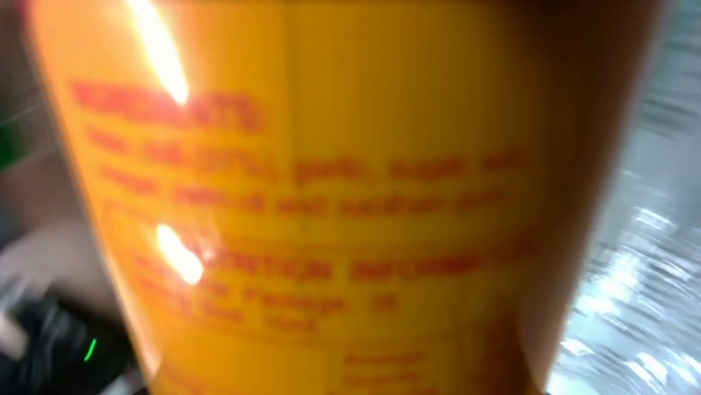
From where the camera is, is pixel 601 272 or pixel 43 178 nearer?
pixel 601 272

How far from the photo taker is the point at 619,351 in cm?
12.1

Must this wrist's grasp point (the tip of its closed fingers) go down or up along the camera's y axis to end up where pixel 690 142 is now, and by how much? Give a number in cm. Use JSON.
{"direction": "up", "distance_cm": 4.8}

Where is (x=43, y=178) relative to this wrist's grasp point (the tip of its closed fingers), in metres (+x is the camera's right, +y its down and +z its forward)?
(-0.283, -0.052, 0.233)

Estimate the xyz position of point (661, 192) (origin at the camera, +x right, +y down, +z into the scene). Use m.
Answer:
(0.085, -0.001, 0.095)

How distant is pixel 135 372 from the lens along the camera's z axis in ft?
1.35

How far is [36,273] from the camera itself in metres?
0.52

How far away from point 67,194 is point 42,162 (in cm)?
3.3

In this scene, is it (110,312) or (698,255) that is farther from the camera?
(110,312)

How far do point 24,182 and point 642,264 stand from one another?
486 millimetres

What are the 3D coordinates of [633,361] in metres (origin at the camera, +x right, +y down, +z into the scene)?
(0.098, 0.056, 0.120)

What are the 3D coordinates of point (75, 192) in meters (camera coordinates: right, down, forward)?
(-0.240, -0.004, 0.310)

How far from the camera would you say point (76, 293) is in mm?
468

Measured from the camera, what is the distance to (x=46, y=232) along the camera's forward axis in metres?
0.41

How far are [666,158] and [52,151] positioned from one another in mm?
383

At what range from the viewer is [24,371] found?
0.37m

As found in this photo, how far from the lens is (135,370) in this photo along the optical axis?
1.351 ft

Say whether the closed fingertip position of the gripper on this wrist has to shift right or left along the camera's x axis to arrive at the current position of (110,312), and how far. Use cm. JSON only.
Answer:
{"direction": "left", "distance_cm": 29.3}

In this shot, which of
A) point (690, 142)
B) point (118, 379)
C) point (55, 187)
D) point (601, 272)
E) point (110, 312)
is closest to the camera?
point (690, 142)

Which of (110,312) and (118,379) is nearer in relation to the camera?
(118,379)

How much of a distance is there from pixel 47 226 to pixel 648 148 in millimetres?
515

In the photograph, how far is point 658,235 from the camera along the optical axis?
0.10 meters

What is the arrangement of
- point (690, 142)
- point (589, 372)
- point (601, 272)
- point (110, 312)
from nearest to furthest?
point (690, 142) → point (601, 272) → point (589, 372) → point (110, 312)

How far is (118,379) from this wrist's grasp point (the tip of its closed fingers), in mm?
432

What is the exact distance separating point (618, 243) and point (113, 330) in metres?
0.49

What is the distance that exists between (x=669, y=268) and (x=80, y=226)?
1.409ft

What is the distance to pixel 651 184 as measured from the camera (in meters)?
0.10
